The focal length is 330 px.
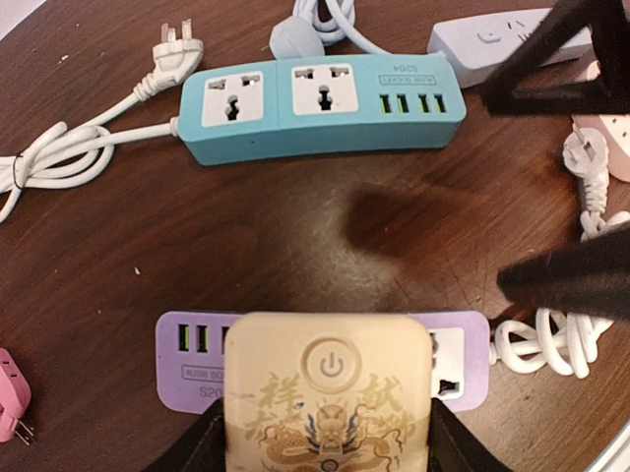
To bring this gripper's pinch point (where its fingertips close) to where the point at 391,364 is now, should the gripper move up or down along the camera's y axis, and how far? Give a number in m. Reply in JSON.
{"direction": "up", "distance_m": 0.023}

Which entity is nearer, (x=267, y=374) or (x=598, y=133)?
(x=267, y=374)

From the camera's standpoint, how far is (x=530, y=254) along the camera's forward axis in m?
0.177

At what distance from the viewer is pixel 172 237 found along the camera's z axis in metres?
0.180

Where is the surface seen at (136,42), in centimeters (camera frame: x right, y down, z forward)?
(-15.6, -17.0, 21.0)

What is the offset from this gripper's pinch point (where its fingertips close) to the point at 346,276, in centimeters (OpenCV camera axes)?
(1.1, -3.7, 8.3)

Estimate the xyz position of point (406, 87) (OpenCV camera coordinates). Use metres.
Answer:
(0.045, -0.087, 0.163)

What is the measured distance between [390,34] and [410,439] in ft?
0.810

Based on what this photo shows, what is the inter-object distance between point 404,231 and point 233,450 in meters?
0.141

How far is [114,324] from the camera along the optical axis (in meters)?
0.170

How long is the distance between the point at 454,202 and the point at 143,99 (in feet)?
0.704

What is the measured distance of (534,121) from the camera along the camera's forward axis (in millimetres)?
195

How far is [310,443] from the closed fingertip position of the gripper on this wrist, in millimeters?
20

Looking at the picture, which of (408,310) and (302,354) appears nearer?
(302,354)

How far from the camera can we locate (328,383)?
7.7 cm

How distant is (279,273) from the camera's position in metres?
0.176

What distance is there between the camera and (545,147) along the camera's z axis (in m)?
0.191

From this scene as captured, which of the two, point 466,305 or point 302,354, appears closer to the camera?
point 302,354

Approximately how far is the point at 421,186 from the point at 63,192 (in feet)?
0.802

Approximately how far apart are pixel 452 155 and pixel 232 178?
13.3 centimetres

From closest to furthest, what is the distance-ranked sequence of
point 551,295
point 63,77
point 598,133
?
point 551,295 → point 598,133 → point 63,77

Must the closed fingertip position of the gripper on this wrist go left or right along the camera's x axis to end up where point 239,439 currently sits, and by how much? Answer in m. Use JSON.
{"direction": "left", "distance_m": 0.023}

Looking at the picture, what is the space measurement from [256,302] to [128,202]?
10.6cm

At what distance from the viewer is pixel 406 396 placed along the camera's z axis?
0.077 metres

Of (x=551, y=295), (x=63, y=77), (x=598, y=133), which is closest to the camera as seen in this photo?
(x=551, y=295)

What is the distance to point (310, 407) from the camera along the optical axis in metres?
0.076

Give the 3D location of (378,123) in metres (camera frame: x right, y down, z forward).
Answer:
(0.028, -0.062, 0.160)
